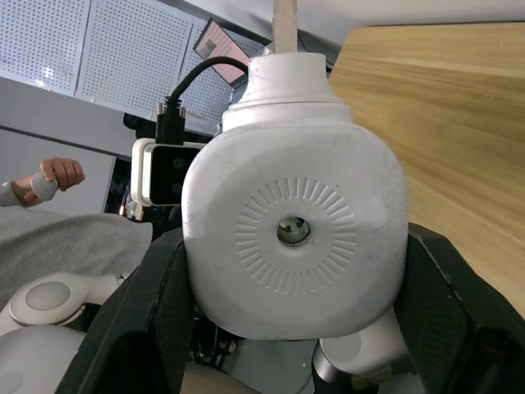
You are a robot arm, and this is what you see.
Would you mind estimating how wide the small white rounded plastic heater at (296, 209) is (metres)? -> My estimate is 0.055 m.
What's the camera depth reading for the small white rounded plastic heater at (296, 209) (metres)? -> 0.077 m or so.
